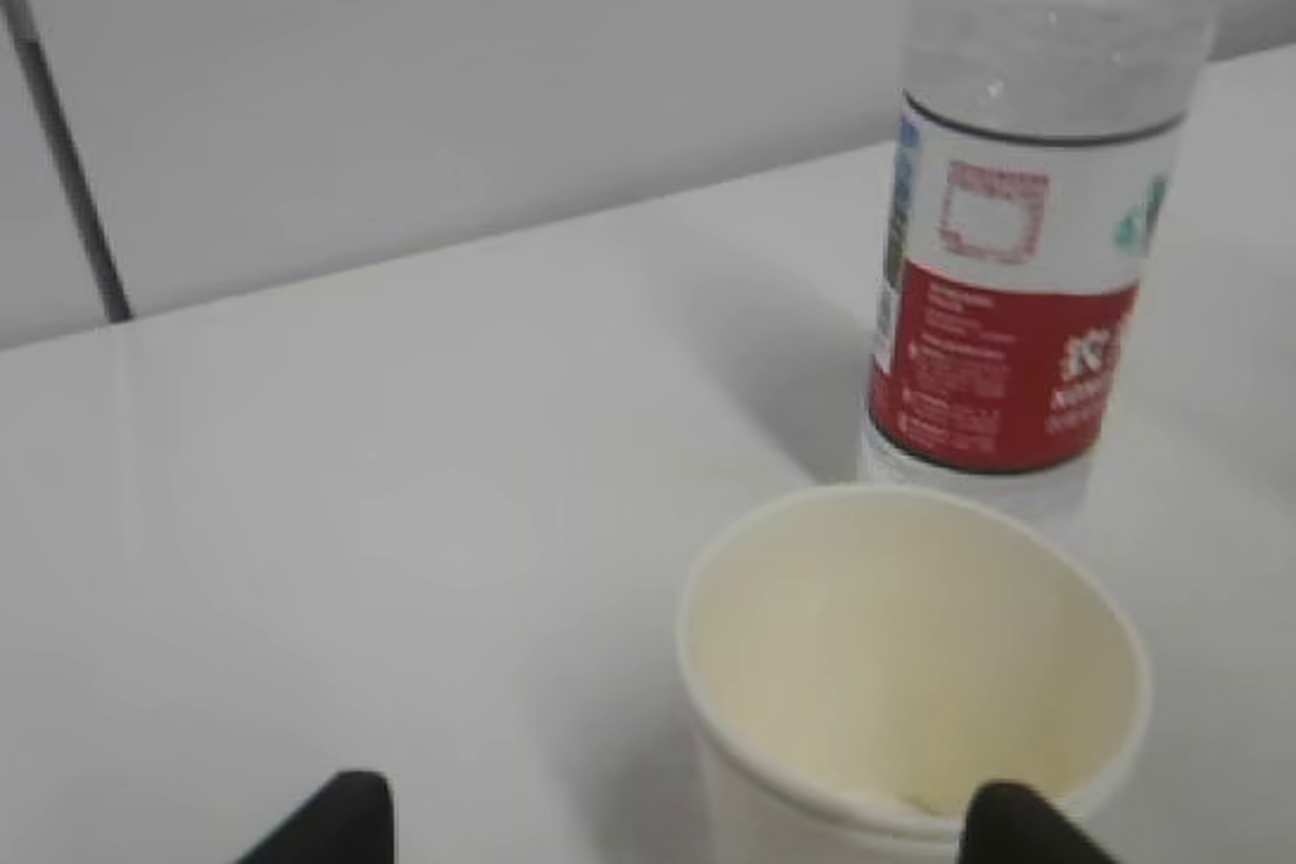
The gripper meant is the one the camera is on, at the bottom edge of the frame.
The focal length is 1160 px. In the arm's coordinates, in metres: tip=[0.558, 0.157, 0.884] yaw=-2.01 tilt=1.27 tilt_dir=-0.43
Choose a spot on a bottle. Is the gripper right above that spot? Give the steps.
Bottle: pixel (1012, 328)
Going straight down, the gripper lands: below the image
Offset right in the image: about 0.076 m
Offset up in the image: about 0.166 m
Image right, in the arm's axes = (cos(yaw), sin(yaw)) = (cos(-2.01), sin(-2.01)) = (-0.425, -0.905)
Image up, in the arm's axes = (-sin(yaw), cos(yaw)) = (0.905, -0.425)
Move = offset right * image right + offset up * image up = 0.076 * (-0.425, -0.905) + 0.166 * (0.905, -0.425) = (0.118, -0.139) m
New position = tip + move = (0.558, 0.157) + (0.118, -0.139) = (0.676, 0.018) m
Distance to move = sqrt(0.118^2 + (-0.139)^2) = 0.182 m
Lined up (within 0.02 m)? 0.182 >= 0.02, so no
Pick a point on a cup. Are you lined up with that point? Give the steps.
Cup: pixel (915, 706)
Going straight down, the gripper lands: below the image
Offset right in the image: about 0.046 m
Offset up in the image: about 0.083 m
Image right, in the arm's axes = (cos(yaw), sin(yaw)) = (cos(-2.01), sin(-2.01)) = (-0.425, -0.905)
Image up, in the arm's axes = (-sin(yaw), cos(yaw)) = (0.905, -0.425)
Move = offset right * image right + offset up * image up = 0.046 * (-0.425, -0.905) + 0.083 * (0.905, -0.425) = (0.056, -0.077) m
New position = tip + move = (0.558, 0.157) + (0.056, -0.077) = (0.614, 0.080) m
Distance to move = sqrt(0.056^2 + (-0.077)^2) = 0.095 m
Lined up (within 0.02 m)? 0.095 >= 0.02, so no
